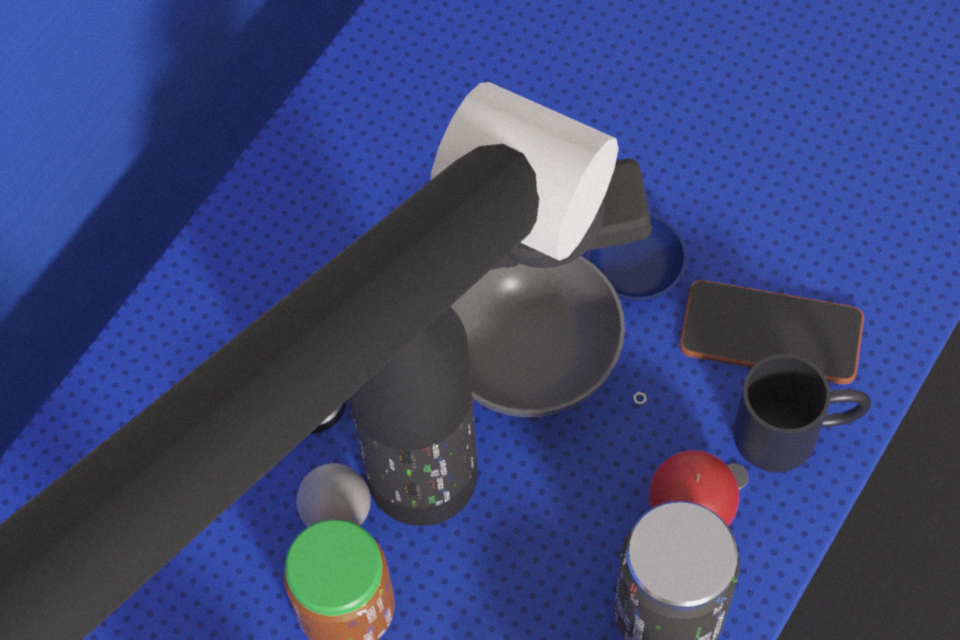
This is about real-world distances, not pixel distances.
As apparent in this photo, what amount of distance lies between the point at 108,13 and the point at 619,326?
19.24 inches

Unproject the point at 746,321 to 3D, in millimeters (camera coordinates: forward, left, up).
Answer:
(1484, -218, -1)

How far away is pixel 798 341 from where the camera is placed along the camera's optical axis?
147.4cm

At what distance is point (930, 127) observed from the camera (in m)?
1.571

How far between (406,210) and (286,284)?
2.482 ft

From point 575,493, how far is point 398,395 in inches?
10.64

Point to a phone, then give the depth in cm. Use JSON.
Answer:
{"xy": [770, 328], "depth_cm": 148.0}

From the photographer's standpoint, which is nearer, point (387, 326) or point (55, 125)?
point (387, 326)

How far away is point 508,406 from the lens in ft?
4.740

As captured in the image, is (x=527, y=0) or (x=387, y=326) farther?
(x=527, y=0)

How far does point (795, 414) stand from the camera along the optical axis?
1.450m

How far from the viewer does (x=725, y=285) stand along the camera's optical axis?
149.9 centimetres

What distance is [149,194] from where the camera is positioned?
1.703 meters

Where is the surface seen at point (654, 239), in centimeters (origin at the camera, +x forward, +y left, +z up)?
(152.2, -14.6, 6.7)

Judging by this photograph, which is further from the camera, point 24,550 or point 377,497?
point 377,497

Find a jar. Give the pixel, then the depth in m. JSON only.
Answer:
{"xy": [339, 582], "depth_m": 1.297}

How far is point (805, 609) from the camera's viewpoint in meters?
2.059

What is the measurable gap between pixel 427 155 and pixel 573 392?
0.263m

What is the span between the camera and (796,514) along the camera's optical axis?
1.417 m
